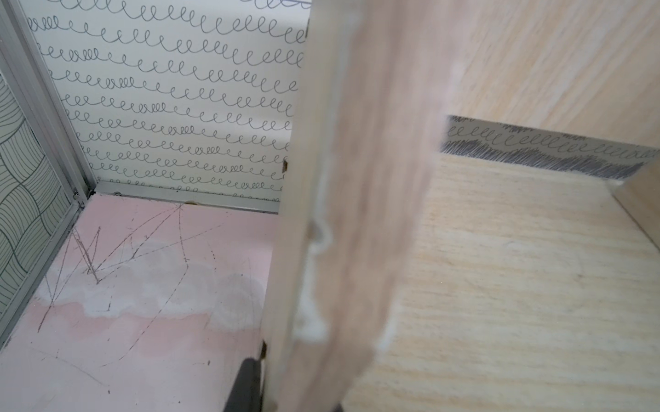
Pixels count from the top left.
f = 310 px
Operator: In this picture, how far from the camera is point (6, 319)? [metres] A rough figure will do.
Robot: 0.30
Operator: Which sits closer to the camera, point (555, 369) or point (576, 93), in this frame?
Robot: point (555, 369)
Operator: Work out how far point (621, 103) is from the camera's viewpoint. [metres] A rough figure will do.
Robot: 0.17
Operator: camera to point (121, 319) distance pls
[metres] A rough figure will do.
Robot: 0.32
Operator: Give me the range from the camera to point (497, 201). [metres] A rough figure will do.
Robot: 0.19
